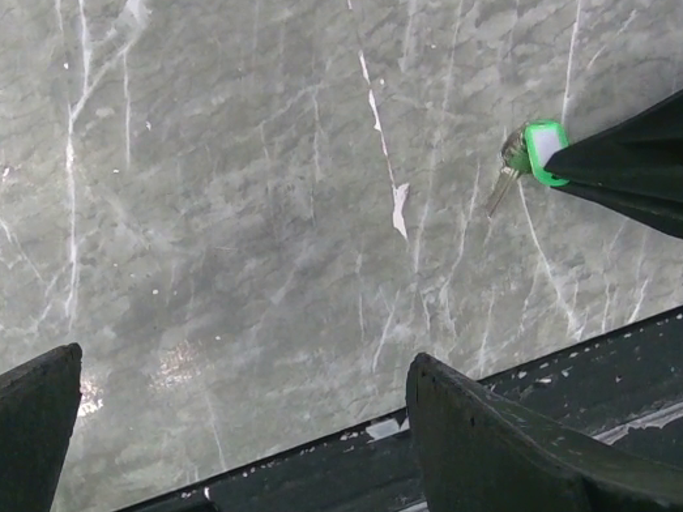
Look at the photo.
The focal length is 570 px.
Suppose the lens faces north horizontally: is the green tag @ [545, 135] more to the east or west of the image centre?
A) east
B) west
-> A
If the key @ [513, 150] were removed, would the number of items to the right of the gripper, from the camera's view, go down?
A) yes
B) no
-> A
Someone sees this photo reflected in a mirror. Which half, left or right, should they look at to find the key @ [513, 150]?
A) right
B) left
-> B
Splitting the photo into two halves along a vertical line through the gripper, is the green tag @ [545, 135] missing from the right or left part?
A) right
B) left
-> B
